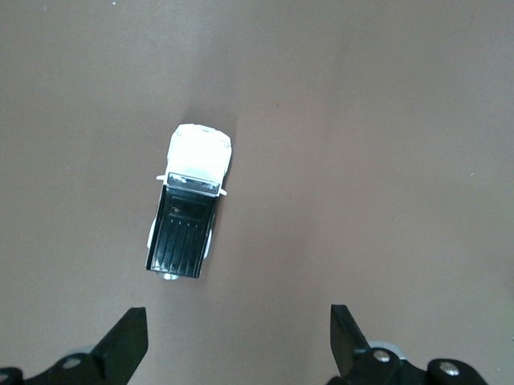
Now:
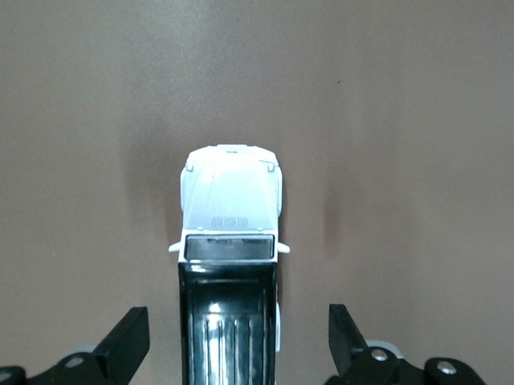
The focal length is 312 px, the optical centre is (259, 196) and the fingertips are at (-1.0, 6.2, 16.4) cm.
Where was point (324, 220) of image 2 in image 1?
[250, 186]
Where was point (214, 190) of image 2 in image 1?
[190, 150]
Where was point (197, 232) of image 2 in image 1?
[175, 172]
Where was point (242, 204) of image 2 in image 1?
[205, 162]
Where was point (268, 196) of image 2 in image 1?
[221, 161]
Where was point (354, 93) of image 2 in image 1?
[286, 114]
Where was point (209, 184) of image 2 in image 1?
[188, 146]
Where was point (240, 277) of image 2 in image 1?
[196, 200]
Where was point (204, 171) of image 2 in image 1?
[186, 137]
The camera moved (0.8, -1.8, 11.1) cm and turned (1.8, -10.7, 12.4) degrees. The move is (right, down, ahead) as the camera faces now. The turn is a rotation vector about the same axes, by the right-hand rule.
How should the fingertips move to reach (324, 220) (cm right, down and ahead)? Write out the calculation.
In image 1: (250, 186)
Lens distortion: small
Corrected for the turn = (250, 186) rotated by (-1.8, 10.7, -12.4) degrees = (307, 192)
Parallax in y = 192 - 220 = -28 px
Pixels from centre = 192 - 196 = -4 px
Depth = (focal length * move down - pixels from centre * move ahead) / parallax = (312 * (-1.8) - (-4) * 11.1) / (-28) = (-561.6 - (-44.4)) / (-28) = -517.2 / (-28) = 18.5 cm
Right of the camera = (x - centre x) * depth / focal length = (324 - 259) * 18.5 / 312 = 3.9 cm
Down from the camera = (y - centre y) * depth / focal length = (220 - 196) * 18.5 / 312 = 1.4 cm
Offset = (right, down, depth) - fingertips = (3.9, 1.4, 18.5) - (-1.0, 6.2, 16.4) = (4.9, -4.8, 2.1) cm
Would the fingertips close on that exact spot? no
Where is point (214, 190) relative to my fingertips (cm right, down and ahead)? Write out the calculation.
In image 1: (190, 150)
Lens distortion: small
Corrected for the turn = (190, 150) rotated by (-1.8, 10.7, -12.4) degrees = (242, 170)
Parallax in x = 242 - 214 = 28 px
Pixels from centre = 242 - 259 = -17 px
Depth = (focal length * move right - pixels from centre * move ahead) / parallax = (312 * 0.8 - (-17) * 11.1) / 28 = (249.6 - (-188.7)) / 28 = 438.3 / 28 = 15.7 cm
Right of the camera = (x - centre x) * depth / focal length = (214 - 259) * 15.7 / 312 = -2.3 cm
Down from the camera = (y - centre y) * depth / focal length = (190 - 196) * 15.7 / 312 = -0.3 cm
Offset = (right, down, depth) - fingertips = (-2.3, -0.3, 15.7) - (-1.0, 6.2, 16.4) = (-1.3, -6.5, -0.7) cm
Would the fingertips close on that exact spot? no
